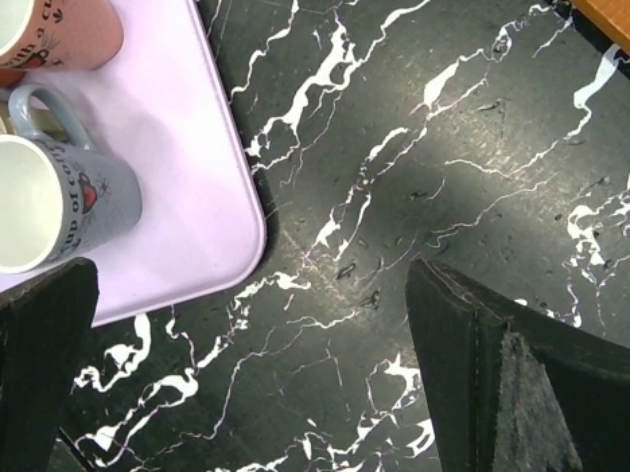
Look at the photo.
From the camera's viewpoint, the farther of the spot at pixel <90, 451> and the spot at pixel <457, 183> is the spot at pixel <90, 451>.
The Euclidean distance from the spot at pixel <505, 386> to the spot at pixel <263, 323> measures 24.0 centimetres.
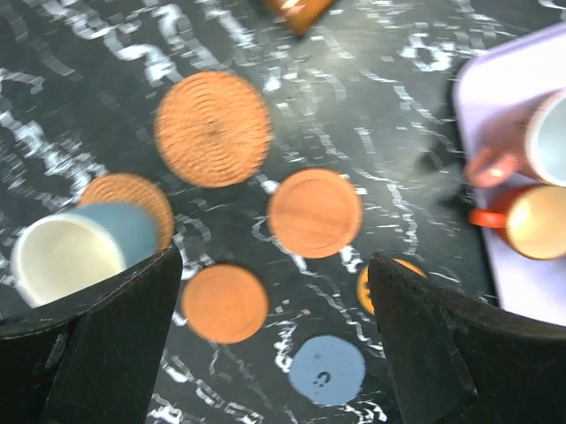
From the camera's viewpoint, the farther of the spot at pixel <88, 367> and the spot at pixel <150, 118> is the spot at pixel <150, 118>.
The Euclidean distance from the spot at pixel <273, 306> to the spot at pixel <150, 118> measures 22.6 centimetres.
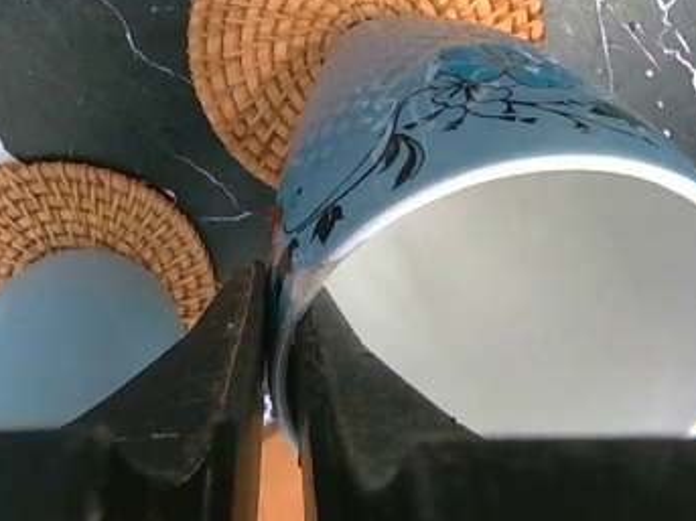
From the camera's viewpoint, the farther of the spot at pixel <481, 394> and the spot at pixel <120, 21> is the spot at pixel <120, 21>.
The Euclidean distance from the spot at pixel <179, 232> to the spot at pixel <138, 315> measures 4.1 centimetres.
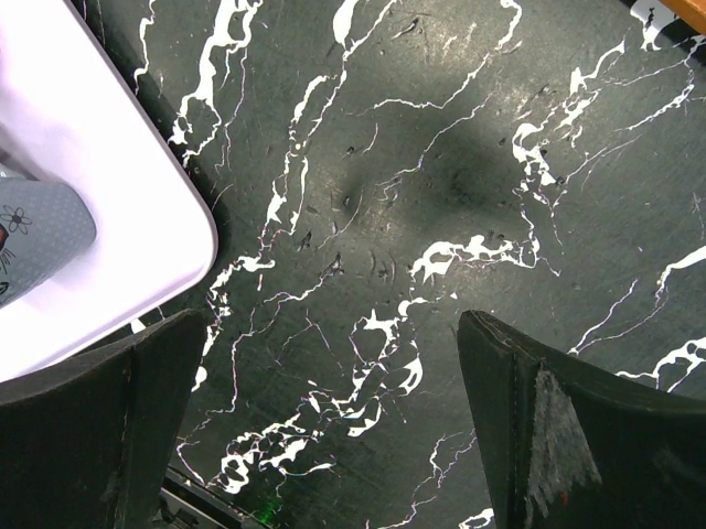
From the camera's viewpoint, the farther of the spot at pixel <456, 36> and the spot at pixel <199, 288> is the spot at pixel <199, 288>.
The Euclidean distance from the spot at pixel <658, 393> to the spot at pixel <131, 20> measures 26.4 centimetres.
